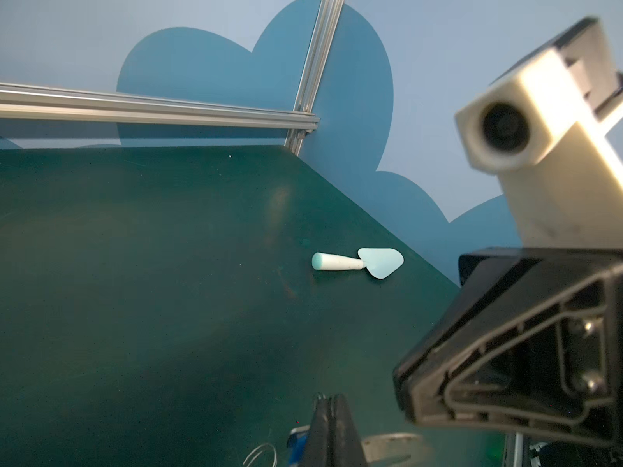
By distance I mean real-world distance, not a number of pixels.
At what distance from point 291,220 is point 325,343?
0.769 feet

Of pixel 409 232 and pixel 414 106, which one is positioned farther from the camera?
pixel 409 232

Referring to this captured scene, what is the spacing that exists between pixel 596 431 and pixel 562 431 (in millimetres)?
14

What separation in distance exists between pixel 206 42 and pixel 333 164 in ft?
1.16

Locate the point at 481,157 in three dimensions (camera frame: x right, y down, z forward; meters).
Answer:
(0.071, -0.029, 0.106)

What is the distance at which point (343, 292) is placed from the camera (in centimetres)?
40.1

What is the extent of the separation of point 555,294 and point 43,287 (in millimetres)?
393

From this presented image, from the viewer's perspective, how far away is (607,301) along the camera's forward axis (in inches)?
3.08

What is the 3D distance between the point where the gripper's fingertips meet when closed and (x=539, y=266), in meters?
0.10

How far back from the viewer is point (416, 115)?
566 millimetres

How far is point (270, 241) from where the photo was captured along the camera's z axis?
17.04 inches

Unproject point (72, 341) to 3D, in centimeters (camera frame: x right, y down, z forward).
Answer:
(-21.3, 9.1, 24.3)

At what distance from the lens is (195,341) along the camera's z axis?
27.6 cm

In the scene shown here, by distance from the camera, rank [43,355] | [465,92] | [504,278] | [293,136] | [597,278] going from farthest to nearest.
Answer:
1. [293,136]
2. [465,92]
3. [43,355]
4. [504,278]
5. [597,278]

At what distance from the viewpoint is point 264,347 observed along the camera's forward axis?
0.963ft

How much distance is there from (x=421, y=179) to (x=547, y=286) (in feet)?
1.78

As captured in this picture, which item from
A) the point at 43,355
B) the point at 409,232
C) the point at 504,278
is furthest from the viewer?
the point at 409,232

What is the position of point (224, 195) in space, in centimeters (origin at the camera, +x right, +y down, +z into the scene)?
(-15.1, -5.8, 48.0)

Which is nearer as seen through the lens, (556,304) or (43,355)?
(556,304)

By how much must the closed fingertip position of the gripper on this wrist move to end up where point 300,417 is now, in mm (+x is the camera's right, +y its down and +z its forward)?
(-17, 114, 162)

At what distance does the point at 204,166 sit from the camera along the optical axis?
527mm

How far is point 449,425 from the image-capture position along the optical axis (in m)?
0.08

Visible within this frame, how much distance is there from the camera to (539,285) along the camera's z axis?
88 millimetres

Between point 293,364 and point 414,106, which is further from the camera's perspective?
point 414,106

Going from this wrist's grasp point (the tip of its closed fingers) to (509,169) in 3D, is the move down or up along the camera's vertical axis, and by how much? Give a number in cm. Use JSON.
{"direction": "up", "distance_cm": 8.3}

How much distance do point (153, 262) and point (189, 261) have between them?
3.9cm

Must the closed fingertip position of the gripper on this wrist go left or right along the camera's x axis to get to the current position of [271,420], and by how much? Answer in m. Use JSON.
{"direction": "left", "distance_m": 0.044}
